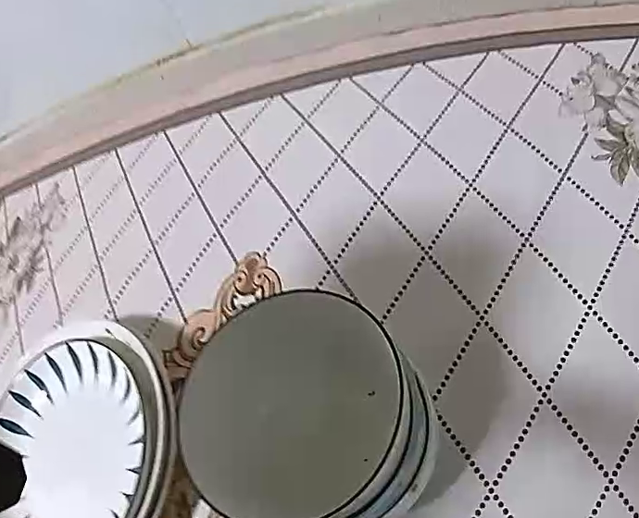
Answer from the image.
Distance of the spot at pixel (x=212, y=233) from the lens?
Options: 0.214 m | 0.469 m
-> 0.469 m
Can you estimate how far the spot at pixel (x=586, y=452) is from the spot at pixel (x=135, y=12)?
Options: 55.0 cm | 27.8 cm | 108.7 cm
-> 55.0 cm
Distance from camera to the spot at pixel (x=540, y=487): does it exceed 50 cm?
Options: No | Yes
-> No
